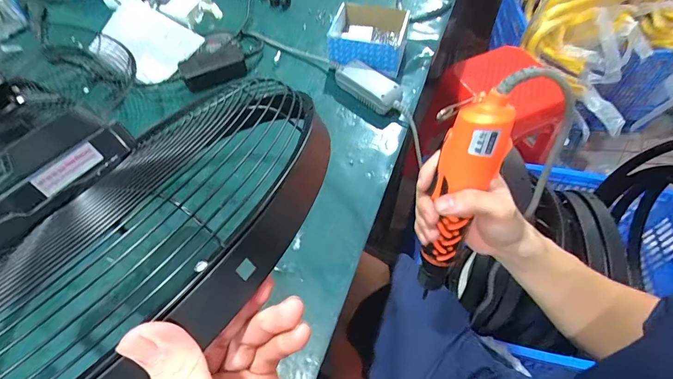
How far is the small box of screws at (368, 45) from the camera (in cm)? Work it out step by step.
Endpoints: (329, 27), (404, 48)
Real size ≈ 14.9 cm
Size in the image = sqrt((404 - 329)^2 + (48 - 27)^2) = 78 px
Focal length ≈ 360 px
Distance = focal length * real size / size in the image = 360 * 14.9 / 78 = 68.8 cm
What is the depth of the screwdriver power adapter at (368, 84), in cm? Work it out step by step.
Endpoints: (340, 65), (399, 104)
Real size ≈ 12.5 cm
Size in the image = sqrt((399 - 340)^2 + (104 - 65)^2) = 71 px
Distance = focal length * real size / size in the image = 360 * 12.5 / 71 = 63.4 cm
